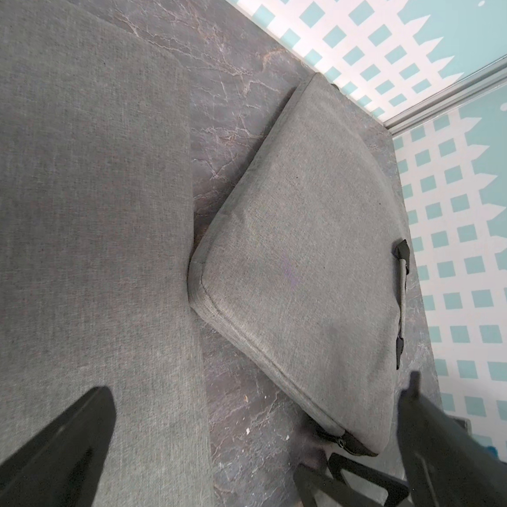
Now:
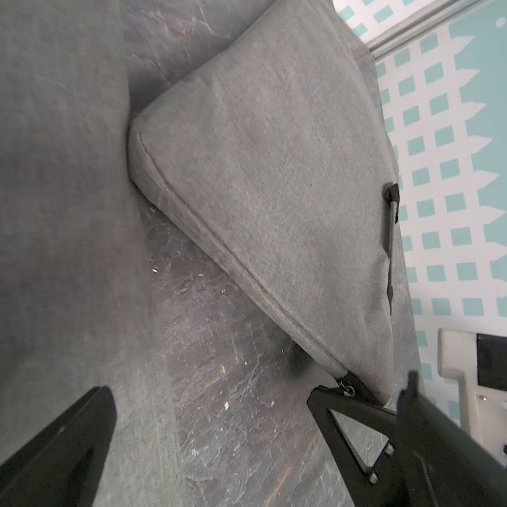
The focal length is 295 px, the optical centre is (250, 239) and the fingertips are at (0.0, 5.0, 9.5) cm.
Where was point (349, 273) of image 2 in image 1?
[358, 336]
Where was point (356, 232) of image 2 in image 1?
[367, 294]
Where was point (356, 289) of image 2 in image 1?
[363, 350]
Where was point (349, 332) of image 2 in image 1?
[350, 395]
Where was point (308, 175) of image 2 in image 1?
[321, 260]
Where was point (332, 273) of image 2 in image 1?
[341, 342]
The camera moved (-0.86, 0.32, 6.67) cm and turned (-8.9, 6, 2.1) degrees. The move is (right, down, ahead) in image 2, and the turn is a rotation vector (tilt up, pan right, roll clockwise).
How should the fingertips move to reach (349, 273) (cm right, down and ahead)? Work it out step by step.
Same point in image 1: (358, 336)
Lens distortion: small
With the camera's turn undone = (358, 336) rotated by (8.9, -6, -2.1) degrees = (323, 282)
Disparity in x = 323 − 349 = -26 px
Pixels from centre = 323 − 250 = 73 px
Depth = (focal length × move right − pixels from centre × move ahead) / disparity = (295 × (-0.86) − 73 × 6.67) / (-26) = (-253.7 − 486.91) / (-26) = -740.61 / (-26) = 28.5 cm
Right of the camera ≈ 9.5 cm
Down from the camera ≈ 3.1 cm
From the fingertips = (right, down, depth) − fingertips = (9.5, 3.1, 28.5) − (0.0, 5.0, 9.5) = (9.5, -1.9, 19.0) cm
Would closing now pinch that exact spot? no
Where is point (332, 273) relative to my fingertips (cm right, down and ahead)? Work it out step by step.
Same point in image 1: (341, 342)
Lens distortion: small
With the camera's turn undone = (341, 342) rotated by (8.9, -6, -2.1) degrees = (308, 288)
Disparity in x = 308 − 332 = -24 px
Pixels from centre = 308 − 250 = 58 px
Depth = (focal length × move right − pixels from centre × move ahead) / disparity = (295 × (-0.86) − 58 × 6.67) / (-24) = (-253.7 − 386.86) / (-24) = -640.56 / (-24) = 26.7 cm
Right of the camera ≈ 7.4 cm
Down from the camera ≈ 2.9 cm
From the fingertips = (right, down, depth) − fingertips = (7.4, 2.9, 26.7) − (0.0, 5.0, 9.5) = (7.4, -2.1, 17.2) cm
Would closing now pinch that exact spot? no
